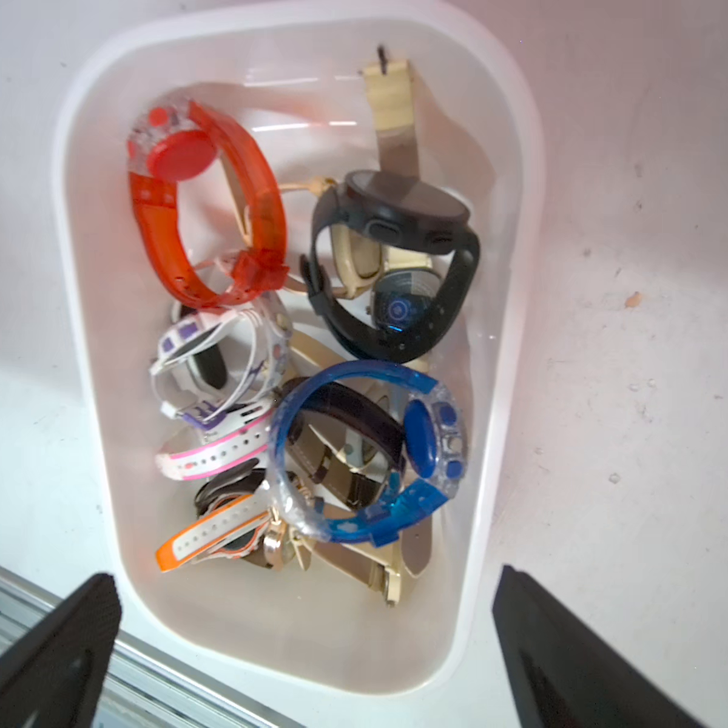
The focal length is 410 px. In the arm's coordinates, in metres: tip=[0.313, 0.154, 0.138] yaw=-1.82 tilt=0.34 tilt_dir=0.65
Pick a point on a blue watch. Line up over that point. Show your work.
Blue watch: pixel (435, 441)
Spot straight below the gripper: (369, 441)
Gap right in the image: about 0.027 m
Gap up in the image: about 0.009 m
Image right, in the arm's axes = (cos(yaw), sin(yaw)) = (cos(-1.82), sin(-1.82)) = (-0.247, -0.969)
Image up, in the arm's axes = (-sin(yaw), cos(yaw)) = (0.969, -0.247)
Move = gap right * image right + gap up * image up = 0.027 * (-0.247, -0.969) + 0.009 * (0.969, -0.247) = (0.002, -0.028) m
New position = tip + move = (0.313, 0.154) + (0.002, -0.028) = (0.315, 0.126) m
Distance to move = sqrt(0.002^2 + (-0.028)^2) = 0.028 m
Lined up before the move (within 0.02 m)? 0.028 >= 0.02, so no
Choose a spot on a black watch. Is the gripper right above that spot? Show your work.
Black watch: pixel (394, 208)
Spot straight below the gripper: (369, 441)
Gap right in the image: about 0.008 m
Gap up in the image: about 0.086 m
Image right, in the arm's axes = (cos(yaw), sin(yaw)) = (cos(-1.82), sin(-1.82)) = (-0.247, -0.969)
Image up, in the arm's axes = (-sin(yaw), cos(yaw)) = (0.969, -0.247)
Move = gap right * image right + gap up * image up = 0.008 * (-0.247, -0.969) + 0.086 * (0.969, -0.247) = (0.081, -0.029) m
New position = tip + move = (0.313, 0.154) + (0.081, -0.029) = (0.394, 0.125) m
Distance to move = sqrt(0.081^2 + (-0.029)^2) = 0.086 m
Lined up (within 0.02 m)? 0.086 >= 0.02, so no
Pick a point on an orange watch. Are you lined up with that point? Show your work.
Orange watch: pixel (184, 132)
Spot straight below the gripper: (369, 441)
Gap right in the image: about -0.073 m
Gap up in the image: about 0.112 m
Image right, in the arm's axes = (cos(yaw), sin(yaw)) = (cos(-1.82), sin(-1.82)) = (-0.247, -0.969)
Image up, in the arm's axes = (-sin(yaw), cos(yaw)) = (0.969, -0.247)
Move = gap right * image right + gap up * image up = -0.073 * (-0.247, -0.969) + 0.112 * (0.969, -0.247) = (0.127, 0.043) m
New position = tip + move = (0.313, 0.154) + (0.127, 0.043) = (0.440, 0.197) m
Distance to move = sqrt(0.127^2 + 0.043^2) = 0.134 m
Lined up (within 0.02 m)? 0.134 >= 0.02, so no
